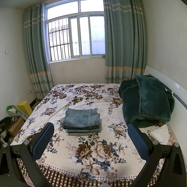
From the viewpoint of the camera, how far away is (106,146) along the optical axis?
0.68 metres

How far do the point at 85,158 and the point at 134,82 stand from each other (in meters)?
1.06

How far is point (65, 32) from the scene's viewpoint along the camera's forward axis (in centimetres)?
172.3

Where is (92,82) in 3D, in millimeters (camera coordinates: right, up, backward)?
(-24, 252, -2051)

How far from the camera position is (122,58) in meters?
1.64

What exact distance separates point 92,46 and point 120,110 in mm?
1499

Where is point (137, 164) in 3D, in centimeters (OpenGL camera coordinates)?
(37.1, -56.9, -47.3)

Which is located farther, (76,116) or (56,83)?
(56,83)

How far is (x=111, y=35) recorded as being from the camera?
1.45m

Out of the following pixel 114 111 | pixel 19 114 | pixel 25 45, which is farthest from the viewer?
pixel 25 45

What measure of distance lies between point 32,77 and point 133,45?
2.51m

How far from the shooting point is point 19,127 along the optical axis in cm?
116.5

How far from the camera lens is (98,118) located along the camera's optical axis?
762 millimetres

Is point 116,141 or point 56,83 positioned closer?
point 116,141

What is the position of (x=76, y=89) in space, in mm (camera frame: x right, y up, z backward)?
(-310, 85, -1621)

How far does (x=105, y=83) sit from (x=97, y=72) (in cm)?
29.8

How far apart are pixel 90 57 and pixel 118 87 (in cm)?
88.2

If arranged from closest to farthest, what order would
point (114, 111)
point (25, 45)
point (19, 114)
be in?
point (114, 111) → point (19, 114) → point (25, 45)

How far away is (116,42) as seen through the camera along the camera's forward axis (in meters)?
1.53

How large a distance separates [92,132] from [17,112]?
1.52 meters

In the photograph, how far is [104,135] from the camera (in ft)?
2.59

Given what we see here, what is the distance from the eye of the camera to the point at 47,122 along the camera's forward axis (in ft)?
3.00
